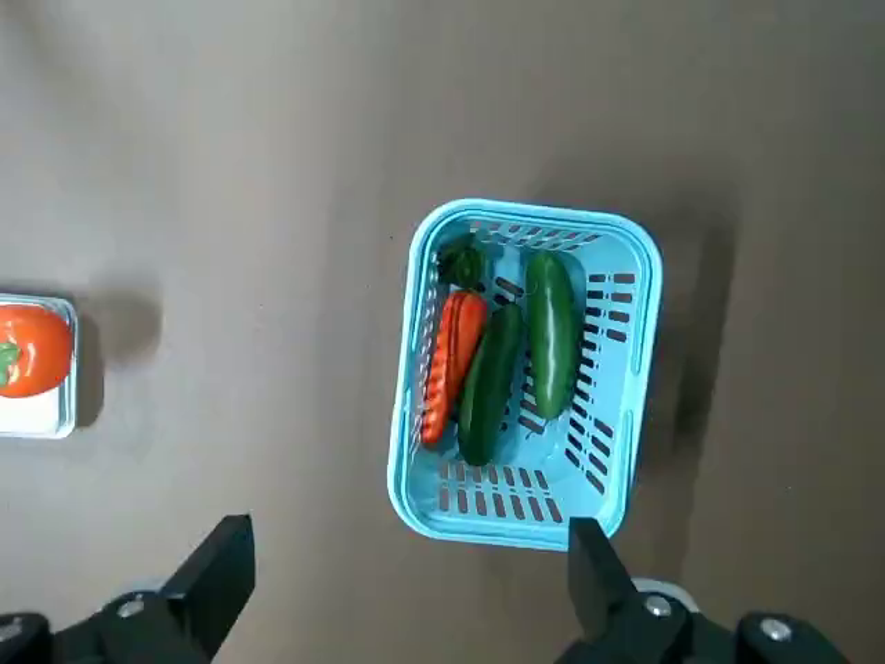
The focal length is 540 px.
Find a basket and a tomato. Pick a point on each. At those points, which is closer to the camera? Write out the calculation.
Basket: at (534, 216), depth ≈ 41.8 cm
Tomato: at (29, 352), depth ≈ 47.6 cm
Compare the depths: 41.8 < 47.6
Closer to the camera: basket
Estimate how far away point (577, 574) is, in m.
0.133
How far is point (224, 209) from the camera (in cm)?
55.6
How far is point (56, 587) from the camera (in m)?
0.597
